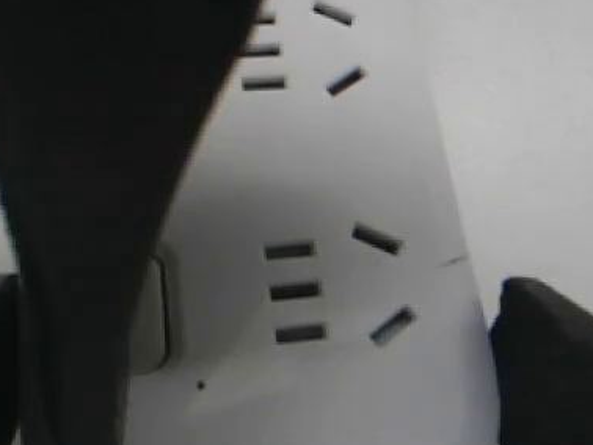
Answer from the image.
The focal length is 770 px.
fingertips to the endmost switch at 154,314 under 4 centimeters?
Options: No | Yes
Yes
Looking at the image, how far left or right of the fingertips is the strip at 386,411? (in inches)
0.7 inches right
